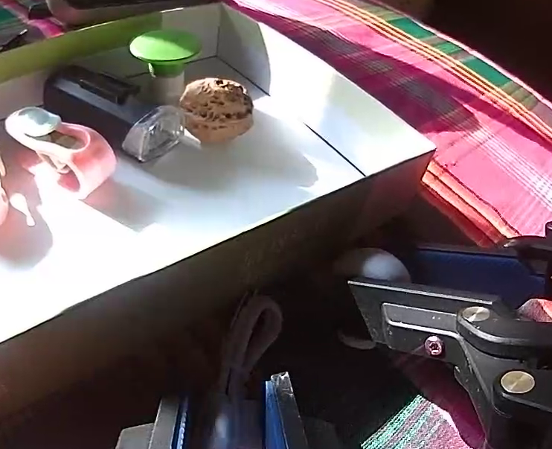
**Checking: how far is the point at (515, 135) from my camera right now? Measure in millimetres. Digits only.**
263

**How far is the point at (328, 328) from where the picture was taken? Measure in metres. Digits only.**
0.146

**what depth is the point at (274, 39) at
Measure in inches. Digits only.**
8.3

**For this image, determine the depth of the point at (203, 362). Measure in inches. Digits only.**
5.1

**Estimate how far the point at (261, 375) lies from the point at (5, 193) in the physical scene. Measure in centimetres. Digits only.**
11.4

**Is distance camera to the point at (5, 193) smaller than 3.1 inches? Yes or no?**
No.

